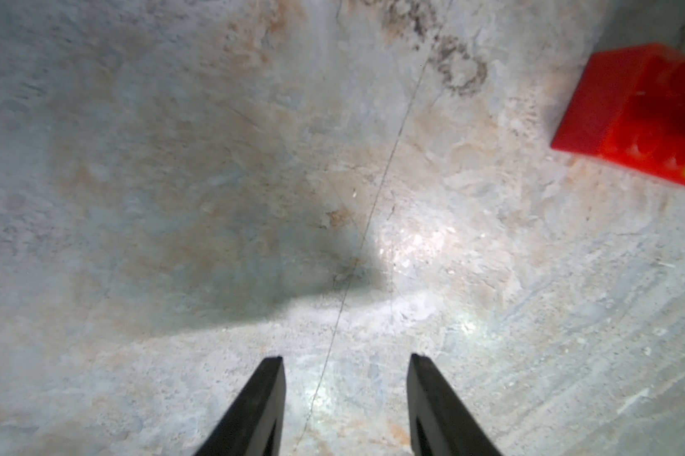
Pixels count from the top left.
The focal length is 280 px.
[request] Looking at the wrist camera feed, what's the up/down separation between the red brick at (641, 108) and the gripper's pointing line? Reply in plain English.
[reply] 7.6 centimeters up.
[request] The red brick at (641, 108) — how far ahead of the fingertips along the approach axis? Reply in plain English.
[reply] Still 2.9 centimeters.
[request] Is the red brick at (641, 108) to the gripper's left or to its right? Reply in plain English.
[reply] Right, as far as I can tell.
